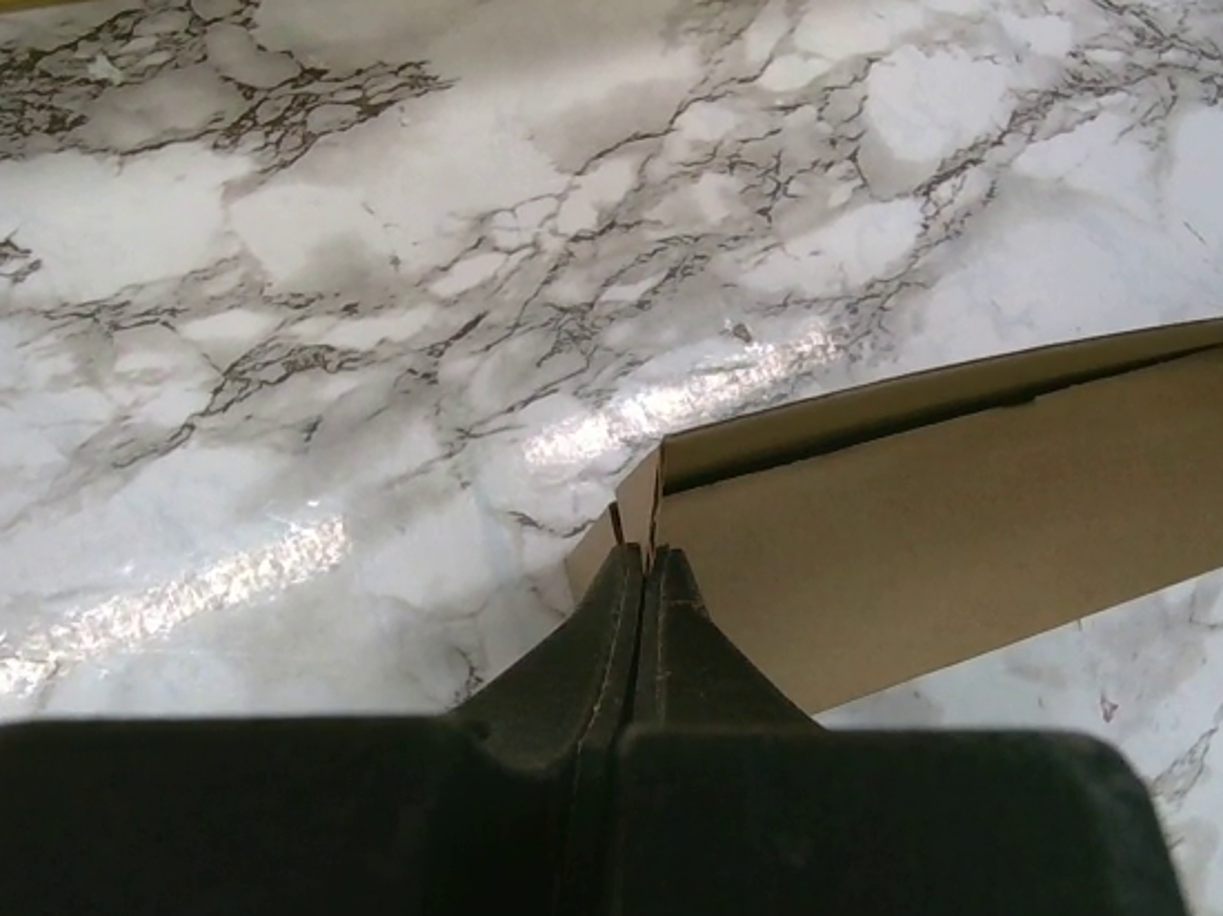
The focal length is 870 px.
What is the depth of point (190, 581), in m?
0.225
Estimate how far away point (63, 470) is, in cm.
22.0
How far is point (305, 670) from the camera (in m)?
0.230
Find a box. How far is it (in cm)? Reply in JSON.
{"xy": [877, 534], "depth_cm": 17.6}
